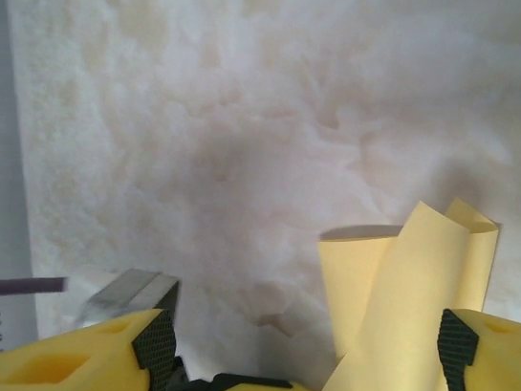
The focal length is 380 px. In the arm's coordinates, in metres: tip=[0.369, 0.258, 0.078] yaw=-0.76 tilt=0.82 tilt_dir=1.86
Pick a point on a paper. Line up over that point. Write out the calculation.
Paper: at (388, 301)
Where the gripper would land: (414, 274)
Error right in the picture ~ -0.012 m
Error up in the picture ~ -0.014 m
Picture right, in the arm's axes = (cos(yaw), sin(yaw)) = (cos(-0.76), sin(-0.76)) = (0.725, -0.689)
Picture up, in the arm's axes = (-sin(yaw), cos(yaw)) = (0.689, 0.725)
Move = error right * picture right + error up * picture up = -0.012 * (0.725, -0.689) + (-0.014) * (0.689, 0.725) = (-0.018, -0.002) m
Target = tip + move = (0.369, 0.258) + (-0.018, -0.002) = (0.351, 0.256) m
Length of the move = sqrt((-0.018)**2 + (-0.002)**2) = 0.018 m
Lined up to begin with (within 0.02 m)? 0.018 < 0.02, so yes
